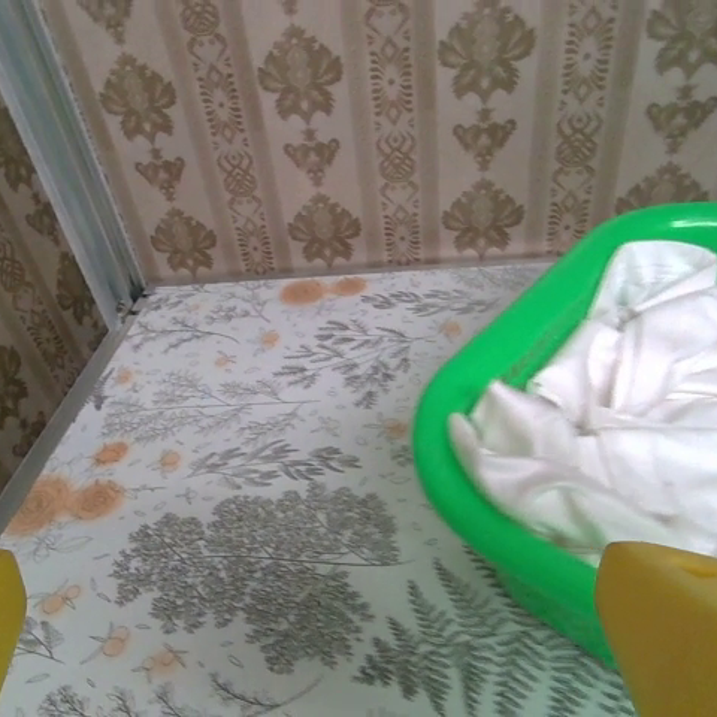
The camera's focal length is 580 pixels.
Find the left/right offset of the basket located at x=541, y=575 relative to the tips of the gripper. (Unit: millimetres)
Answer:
Right 74 millimetres
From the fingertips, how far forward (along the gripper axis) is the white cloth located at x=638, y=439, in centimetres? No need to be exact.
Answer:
Roughly 15 centimetres
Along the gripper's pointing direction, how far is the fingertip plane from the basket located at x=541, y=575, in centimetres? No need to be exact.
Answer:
Roughly 7 centimetres
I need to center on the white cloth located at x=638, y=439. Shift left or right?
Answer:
Right
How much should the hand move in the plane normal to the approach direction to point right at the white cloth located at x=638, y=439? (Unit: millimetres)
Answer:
Right 149 millimetres and down 73 millimetres
